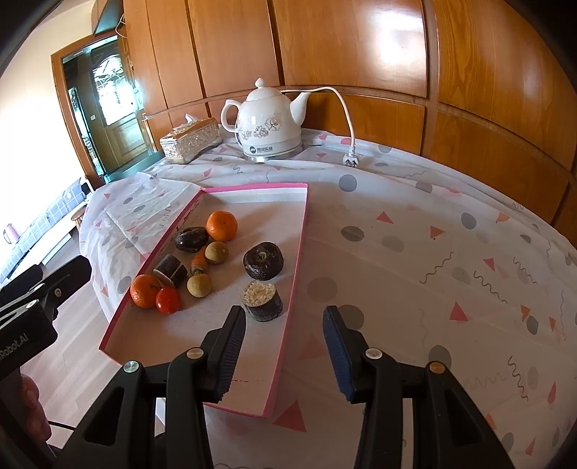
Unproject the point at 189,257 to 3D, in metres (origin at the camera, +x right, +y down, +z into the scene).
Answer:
(-0.127, 0.007, 0.278)

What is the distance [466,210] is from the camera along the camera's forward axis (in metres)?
0.27

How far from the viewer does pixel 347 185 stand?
1.135 feet

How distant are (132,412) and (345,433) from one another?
15.4cm

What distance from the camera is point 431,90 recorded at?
0.911ft

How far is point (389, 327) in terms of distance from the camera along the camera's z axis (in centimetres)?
18.4

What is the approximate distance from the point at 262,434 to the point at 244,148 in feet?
1.75

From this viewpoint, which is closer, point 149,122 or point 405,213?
point 405,213

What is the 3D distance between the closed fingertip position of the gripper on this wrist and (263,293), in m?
0.07

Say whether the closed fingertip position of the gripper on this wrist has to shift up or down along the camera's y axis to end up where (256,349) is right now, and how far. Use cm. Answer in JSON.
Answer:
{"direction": "down", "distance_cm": 4.9}

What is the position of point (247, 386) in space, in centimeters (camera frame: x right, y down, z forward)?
(-3.0, 11.1, 15.8)

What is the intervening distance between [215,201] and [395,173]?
34.4 centimetres

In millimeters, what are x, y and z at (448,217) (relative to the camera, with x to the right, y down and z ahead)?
(265, -55, 282)

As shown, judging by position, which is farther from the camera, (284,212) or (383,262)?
(284,212)

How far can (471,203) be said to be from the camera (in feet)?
0.88

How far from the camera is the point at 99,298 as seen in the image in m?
0.28

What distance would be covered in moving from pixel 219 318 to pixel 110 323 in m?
0.13

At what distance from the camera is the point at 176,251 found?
0.29 metres

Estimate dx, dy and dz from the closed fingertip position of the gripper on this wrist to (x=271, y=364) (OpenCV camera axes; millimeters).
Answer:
(-12, 59, 41)

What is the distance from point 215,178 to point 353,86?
1.236ft

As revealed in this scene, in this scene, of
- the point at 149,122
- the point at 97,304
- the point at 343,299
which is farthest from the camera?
the point at 149,122

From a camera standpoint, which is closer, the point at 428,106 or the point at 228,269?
the point at 228,269

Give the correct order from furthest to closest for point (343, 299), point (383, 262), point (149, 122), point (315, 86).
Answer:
point (149, 122)
point (315, 86)
point (383, 262)
point (343, 299)

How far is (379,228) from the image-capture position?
28.0 cm

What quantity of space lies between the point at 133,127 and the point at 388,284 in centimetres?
467.8

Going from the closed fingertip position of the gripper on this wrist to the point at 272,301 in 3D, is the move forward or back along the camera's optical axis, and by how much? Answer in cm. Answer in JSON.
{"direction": "forward", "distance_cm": 6.1}

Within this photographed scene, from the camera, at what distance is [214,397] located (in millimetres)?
61
